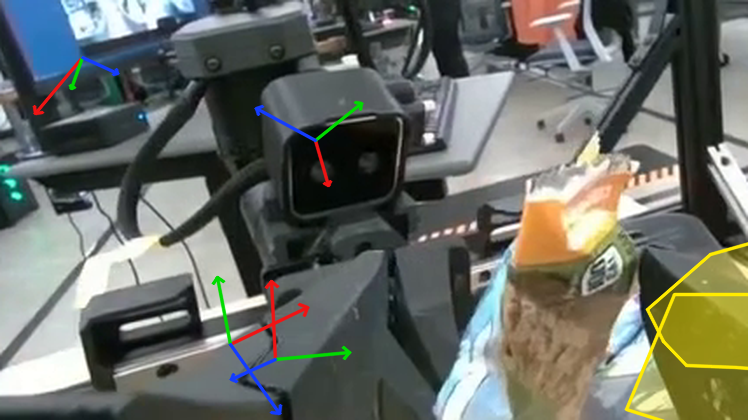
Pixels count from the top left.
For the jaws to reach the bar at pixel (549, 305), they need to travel 0.2 inches to the right, 0.1 inches down and 0.4 inches back.
